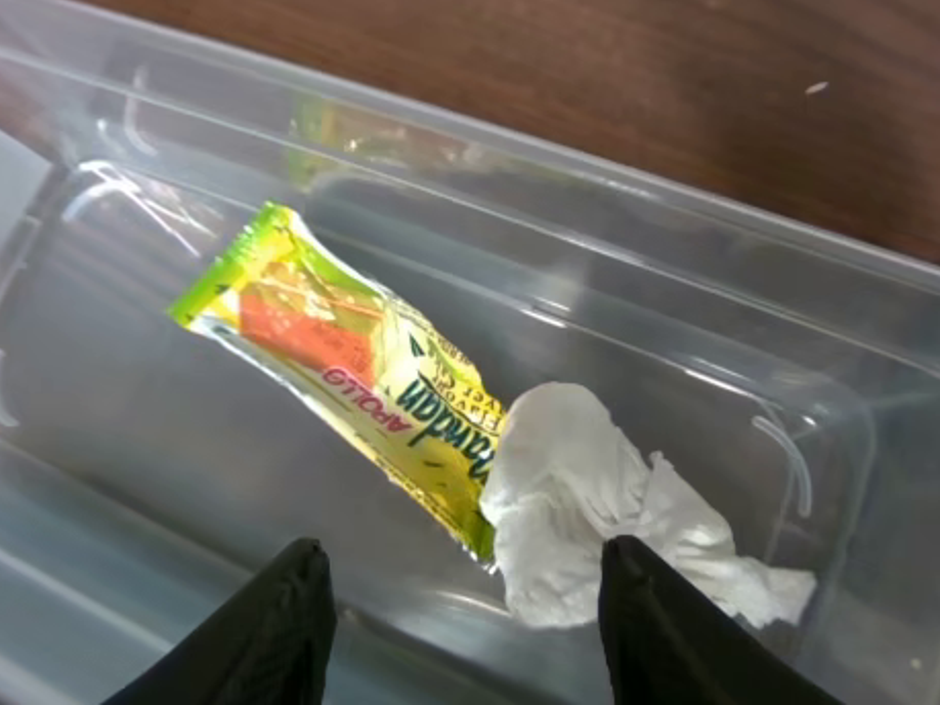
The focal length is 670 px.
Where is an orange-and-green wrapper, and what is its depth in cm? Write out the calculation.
Position in the image: (300, 314)
Edges: (337, 426), (423, 317)
Size in pixels = sqrt((423 - 337)^2 + (426 - 317)^2) = 139 px
True size ≈ 4.4 cm
Distance = focal length * true size / size in pixels = 670 * 4.4 / 139 = 21.2 cm
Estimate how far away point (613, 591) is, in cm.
7.7
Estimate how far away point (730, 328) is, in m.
0.196
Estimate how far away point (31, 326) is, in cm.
24.9
